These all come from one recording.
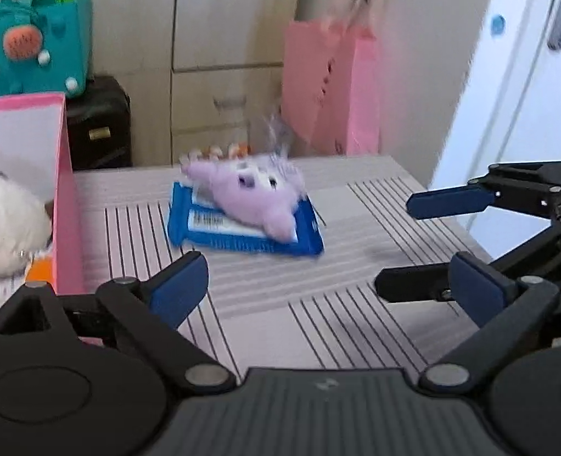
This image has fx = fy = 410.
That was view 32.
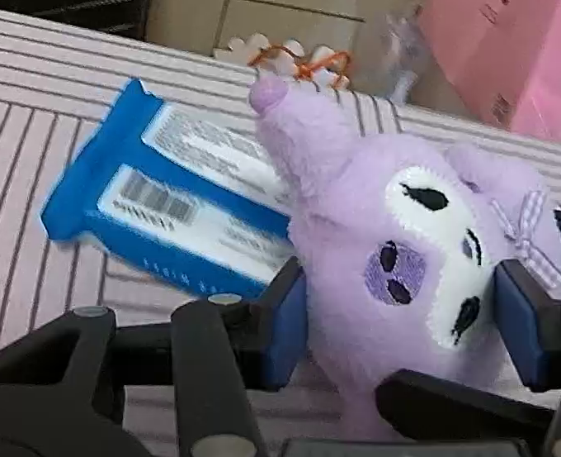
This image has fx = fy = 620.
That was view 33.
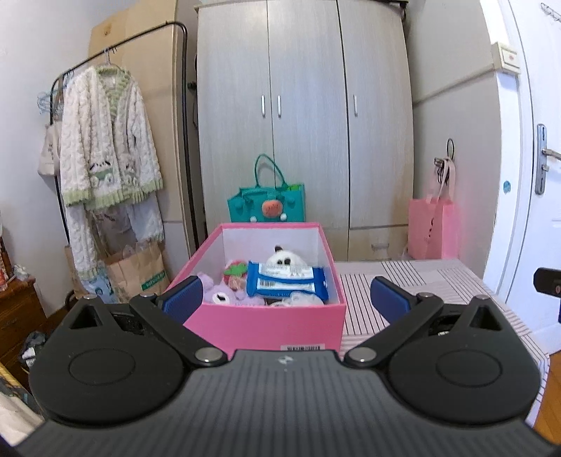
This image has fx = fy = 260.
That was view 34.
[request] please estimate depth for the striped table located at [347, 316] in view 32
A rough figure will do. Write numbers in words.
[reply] Twelve inches
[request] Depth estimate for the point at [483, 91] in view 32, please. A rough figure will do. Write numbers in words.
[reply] Twenty-three inches
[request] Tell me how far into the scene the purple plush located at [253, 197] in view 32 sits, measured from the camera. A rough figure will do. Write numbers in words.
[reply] Thirteen inches
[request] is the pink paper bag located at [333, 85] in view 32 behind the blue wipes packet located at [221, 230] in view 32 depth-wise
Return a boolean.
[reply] True
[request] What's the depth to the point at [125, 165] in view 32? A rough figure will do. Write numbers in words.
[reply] Thirty-five inches
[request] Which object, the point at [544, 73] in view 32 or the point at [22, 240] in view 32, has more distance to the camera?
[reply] The point at [544, 73] in view 32
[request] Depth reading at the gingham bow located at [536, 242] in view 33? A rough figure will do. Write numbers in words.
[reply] Seven inches
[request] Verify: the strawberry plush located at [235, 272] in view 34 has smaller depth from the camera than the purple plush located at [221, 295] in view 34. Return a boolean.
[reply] False
